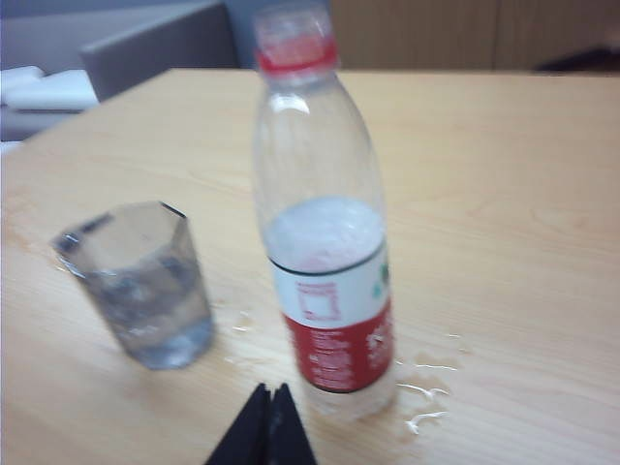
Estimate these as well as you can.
What is the longest dimension of the mug?
5.0 inches
Depth reading at the bottle?
7.8 inches
